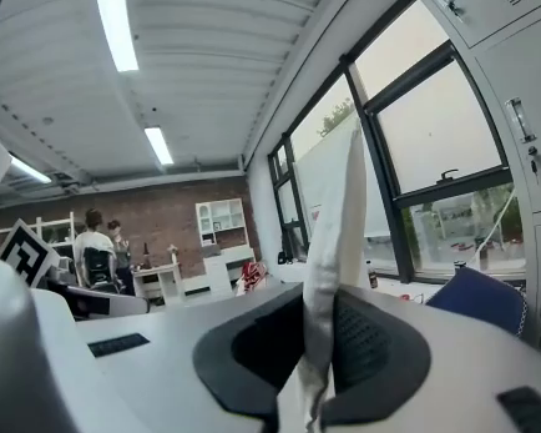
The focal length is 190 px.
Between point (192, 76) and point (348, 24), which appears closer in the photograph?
point (348, 24)

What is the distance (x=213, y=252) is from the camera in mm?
4174

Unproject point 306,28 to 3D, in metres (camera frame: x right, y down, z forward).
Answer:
(0.240, -1.846, 1.302)

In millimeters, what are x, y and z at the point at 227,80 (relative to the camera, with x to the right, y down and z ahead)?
(-624, -1664, 2048)

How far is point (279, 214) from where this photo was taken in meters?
3.879

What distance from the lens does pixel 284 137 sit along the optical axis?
3.092 metres

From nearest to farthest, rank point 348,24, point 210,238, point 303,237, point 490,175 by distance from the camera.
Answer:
point 490,175 < point 348,24 < point 303,237 < point 210,238

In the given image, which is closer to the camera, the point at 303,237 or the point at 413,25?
the point at 413,25

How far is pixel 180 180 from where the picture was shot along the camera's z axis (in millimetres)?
4213

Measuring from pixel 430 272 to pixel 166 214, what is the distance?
4708 mm

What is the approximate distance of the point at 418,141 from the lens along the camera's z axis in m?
0.989

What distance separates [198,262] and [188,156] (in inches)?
89.45

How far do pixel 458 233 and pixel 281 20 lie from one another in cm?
243.1

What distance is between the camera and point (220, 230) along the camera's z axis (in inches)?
172.61

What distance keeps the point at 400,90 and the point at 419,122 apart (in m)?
0.301

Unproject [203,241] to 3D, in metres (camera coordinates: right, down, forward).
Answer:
(-1.475, 0.559, 4.262)

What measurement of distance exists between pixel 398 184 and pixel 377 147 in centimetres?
35.3

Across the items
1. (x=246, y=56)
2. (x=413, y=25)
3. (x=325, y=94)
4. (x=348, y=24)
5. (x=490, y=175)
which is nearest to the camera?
(x=490, y=175)

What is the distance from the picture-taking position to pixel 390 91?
3.411ft

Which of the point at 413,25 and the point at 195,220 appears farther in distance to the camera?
the point at 195,220

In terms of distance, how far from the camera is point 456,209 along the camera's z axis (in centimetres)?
86.3

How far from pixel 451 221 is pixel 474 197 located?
23.6 cm

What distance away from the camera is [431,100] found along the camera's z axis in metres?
0.795
